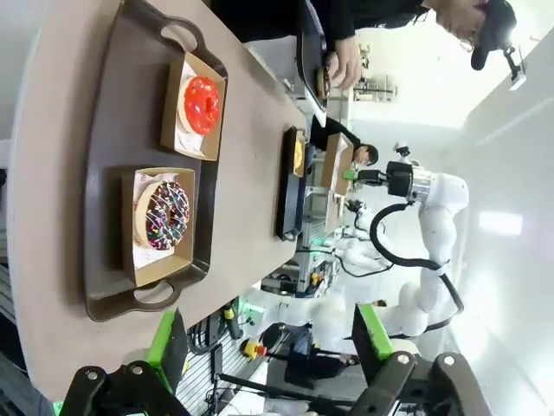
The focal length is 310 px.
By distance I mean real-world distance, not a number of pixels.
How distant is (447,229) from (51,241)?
82.3cm

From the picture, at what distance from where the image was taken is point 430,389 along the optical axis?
0.289 feet

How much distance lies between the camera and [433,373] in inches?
3.53

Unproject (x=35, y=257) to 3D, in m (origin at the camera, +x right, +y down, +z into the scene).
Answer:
(-0.239, 0.046, 0.243)

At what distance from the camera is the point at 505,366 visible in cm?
189.1

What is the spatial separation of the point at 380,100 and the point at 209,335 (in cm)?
465.3

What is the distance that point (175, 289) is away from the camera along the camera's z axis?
1.513 ft

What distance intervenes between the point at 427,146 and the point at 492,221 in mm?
1945

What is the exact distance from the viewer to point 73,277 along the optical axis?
0.29 meters

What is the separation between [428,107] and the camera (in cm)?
432.9

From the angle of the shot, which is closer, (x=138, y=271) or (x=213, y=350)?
(x=138, y=271)

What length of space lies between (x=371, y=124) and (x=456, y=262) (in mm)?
2422

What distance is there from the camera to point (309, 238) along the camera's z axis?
2878mm

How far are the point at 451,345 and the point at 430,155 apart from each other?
9.247 feet

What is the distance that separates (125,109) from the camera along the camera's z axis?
1.127 ft

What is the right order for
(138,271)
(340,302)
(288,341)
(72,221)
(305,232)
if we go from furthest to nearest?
(288,341), (305,232), (340,302), (138,271), (72,221)

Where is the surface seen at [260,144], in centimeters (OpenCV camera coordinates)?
(-4.0, -17.7, 81.2)

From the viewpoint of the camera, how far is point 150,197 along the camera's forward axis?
36.8 cm

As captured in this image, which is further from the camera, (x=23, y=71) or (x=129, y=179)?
(x=129, y=179)

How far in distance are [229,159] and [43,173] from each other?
42.8cm

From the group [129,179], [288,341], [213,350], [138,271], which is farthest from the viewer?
[288,341]

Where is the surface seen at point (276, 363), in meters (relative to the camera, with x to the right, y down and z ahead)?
(0.003, 1.984, 3.780)

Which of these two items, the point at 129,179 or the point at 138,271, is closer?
the point at 129,179
